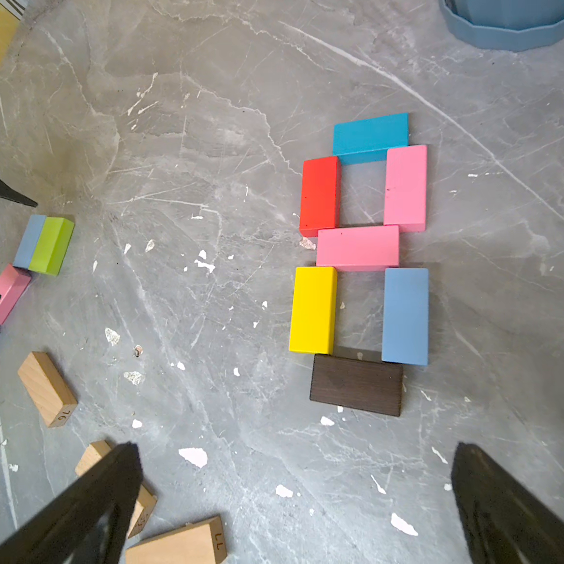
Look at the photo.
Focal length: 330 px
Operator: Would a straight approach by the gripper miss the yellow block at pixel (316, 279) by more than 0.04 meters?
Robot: No
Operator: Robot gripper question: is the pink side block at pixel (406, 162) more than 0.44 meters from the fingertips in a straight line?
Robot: No
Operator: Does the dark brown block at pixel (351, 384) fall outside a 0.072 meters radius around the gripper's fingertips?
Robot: Yes
